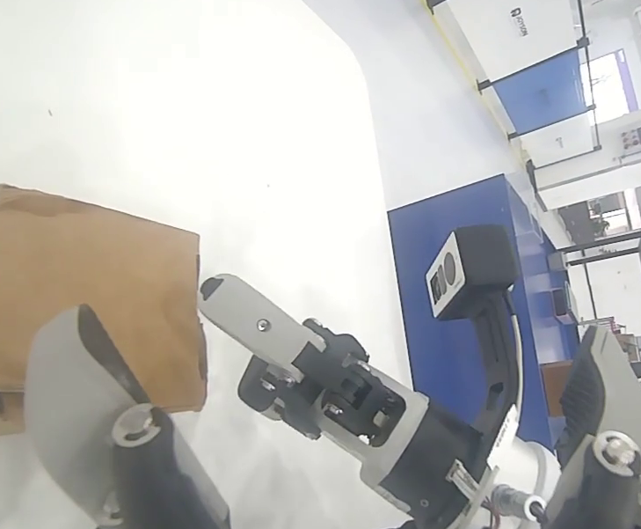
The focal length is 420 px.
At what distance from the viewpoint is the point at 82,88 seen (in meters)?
0.280

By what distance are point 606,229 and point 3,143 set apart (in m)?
7.507

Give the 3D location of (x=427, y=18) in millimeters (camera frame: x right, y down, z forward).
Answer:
(889, -2044, 3580)

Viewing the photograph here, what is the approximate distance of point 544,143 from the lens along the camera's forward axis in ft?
17.771

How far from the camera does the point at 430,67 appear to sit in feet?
11.023

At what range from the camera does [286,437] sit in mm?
336

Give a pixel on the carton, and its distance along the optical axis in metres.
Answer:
[86, 269], 0.167 metres

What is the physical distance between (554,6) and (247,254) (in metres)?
4.494

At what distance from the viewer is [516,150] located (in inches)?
220.25

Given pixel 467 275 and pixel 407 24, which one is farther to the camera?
pixel 407 24

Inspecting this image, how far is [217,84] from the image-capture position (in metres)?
0.377

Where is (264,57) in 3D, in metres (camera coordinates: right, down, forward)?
(-0.054, -0.200, 0.440)

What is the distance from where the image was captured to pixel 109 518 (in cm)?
7.4

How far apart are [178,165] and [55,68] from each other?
8.7cm

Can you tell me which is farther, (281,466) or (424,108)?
(424,108)

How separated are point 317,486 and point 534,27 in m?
4.691

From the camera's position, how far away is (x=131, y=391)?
8.6 cm

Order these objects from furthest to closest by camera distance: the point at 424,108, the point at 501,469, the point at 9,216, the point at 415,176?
1. the point at 424,108
2. the point at 415,176
3. the point at 501,469
4. the point at 9,216
